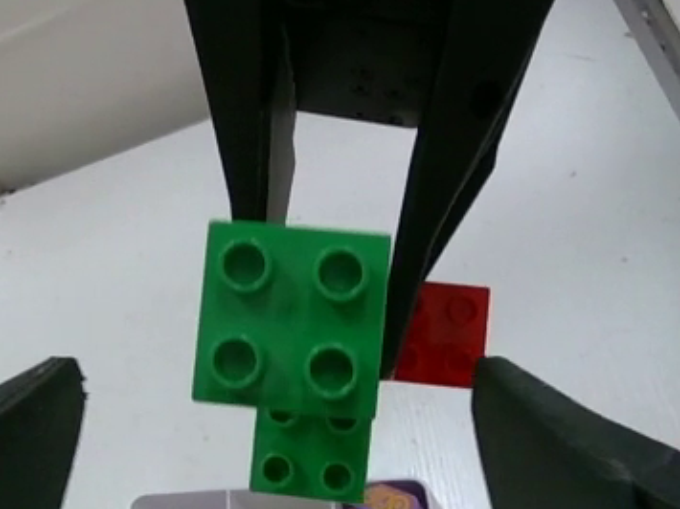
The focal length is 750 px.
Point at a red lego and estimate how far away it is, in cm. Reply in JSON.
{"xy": [445, 339], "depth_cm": 22.6}
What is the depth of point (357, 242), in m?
0.124
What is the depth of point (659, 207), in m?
0.525
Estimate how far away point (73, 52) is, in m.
0.781
